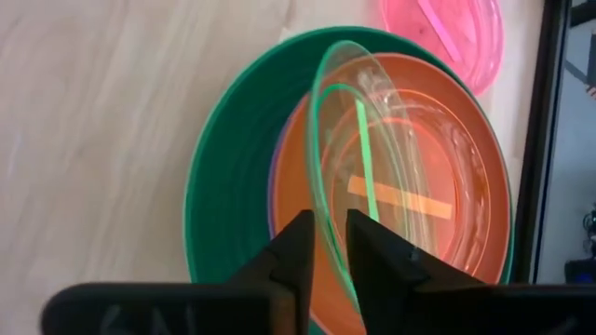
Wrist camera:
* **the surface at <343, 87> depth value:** 6.9 inches.
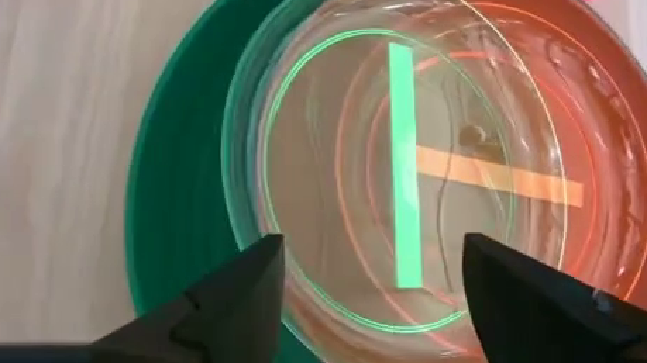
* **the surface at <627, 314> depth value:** 2.6 inches.
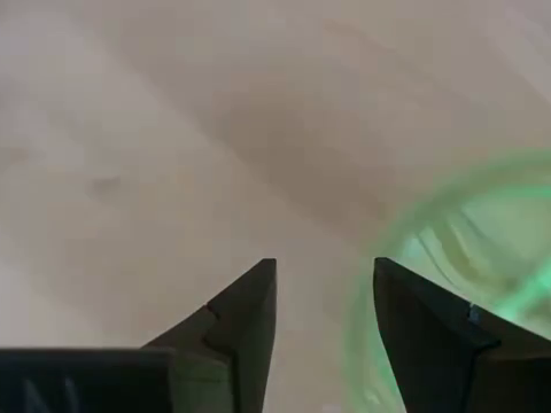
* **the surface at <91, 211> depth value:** 5.9 inches.
